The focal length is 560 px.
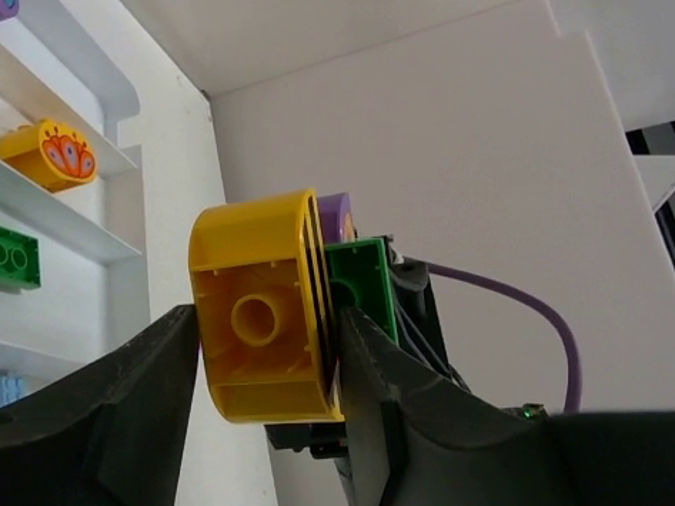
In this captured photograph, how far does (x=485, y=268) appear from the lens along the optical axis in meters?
0.747

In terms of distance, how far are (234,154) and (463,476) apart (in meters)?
0.831

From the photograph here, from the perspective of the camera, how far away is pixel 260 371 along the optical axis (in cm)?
14.2

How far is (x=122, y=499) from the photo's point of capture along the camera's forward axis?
8.3cm

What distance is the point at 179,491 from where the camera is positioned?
0.463 m

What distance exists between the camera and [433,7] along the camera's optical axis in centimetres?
78.1

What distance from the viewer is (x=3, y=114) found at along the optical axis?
0.347m

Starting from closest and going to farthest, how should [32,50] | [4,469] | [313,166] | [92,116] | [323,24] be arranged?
1. [4,469]
2. [32,50]
3. [92,116]
4. [323,24]
5. [313,166]

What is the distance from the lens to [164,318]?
129 mm

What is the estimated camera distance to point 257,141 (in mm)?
845

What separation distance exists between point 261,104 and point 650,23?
649mm

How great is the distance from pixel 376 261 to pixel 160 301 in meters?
0.394

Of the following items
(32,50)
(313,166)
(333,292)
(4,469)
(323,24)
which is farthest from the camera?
(313,166)

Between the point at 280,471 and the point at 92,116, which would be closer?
the point at 92,116

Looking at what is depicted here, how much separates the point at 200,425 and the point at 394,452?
49.5 cm

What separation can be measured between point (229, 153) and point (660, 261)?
1.977 feet

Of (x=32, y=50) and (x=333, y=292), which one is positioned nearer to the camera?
(x=333, y=292)

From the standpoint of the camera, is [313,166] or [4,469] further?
[313,166]

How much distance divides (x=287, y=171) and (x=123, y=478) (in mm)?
760

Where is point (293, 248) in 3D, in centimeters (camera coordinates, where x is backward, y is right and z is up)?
(-13.8, -1.1, 0.1)

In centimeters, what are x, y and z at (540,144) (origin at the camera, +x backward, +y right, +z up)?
(-76.7, 27.0, 14.5)

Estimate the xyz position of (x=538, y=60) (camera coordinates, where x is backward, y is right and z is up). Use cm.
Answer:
(-79.0, 27.7, 26.6)

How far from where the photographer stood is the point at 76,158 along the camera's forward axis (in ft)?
1.194
